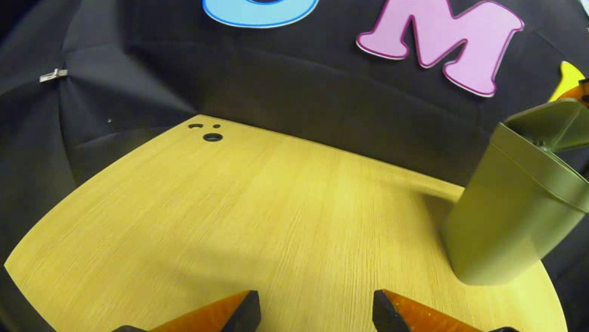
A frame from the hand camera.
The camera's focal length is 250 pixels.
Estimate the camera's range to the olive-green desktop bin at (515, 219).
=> roughly 23.6 cm
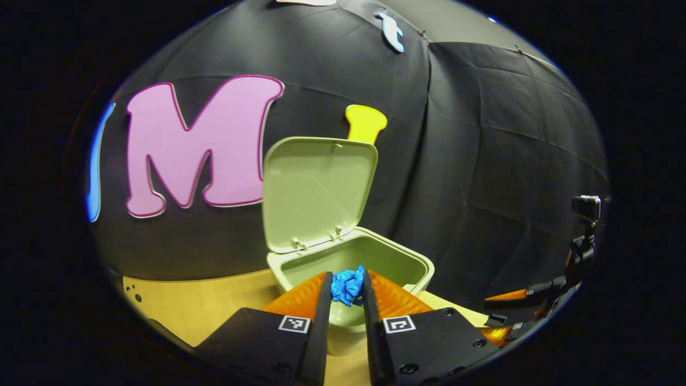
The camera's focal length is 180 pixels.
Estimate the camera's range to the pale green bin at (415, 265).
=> roughly 24.3 cm
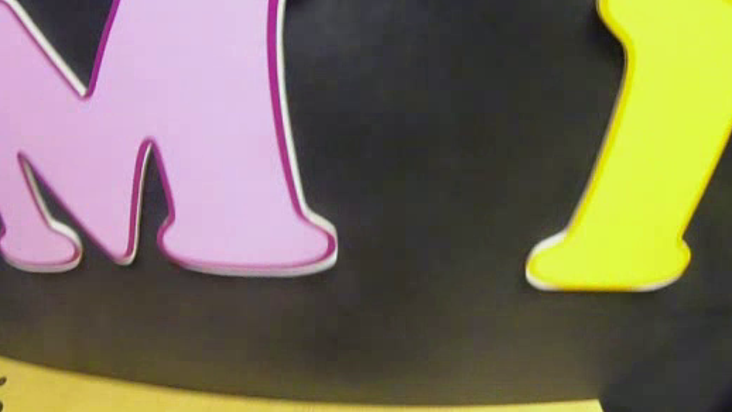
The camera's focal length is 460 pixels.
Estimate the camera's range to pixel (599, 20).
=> roughly 23.4 cm
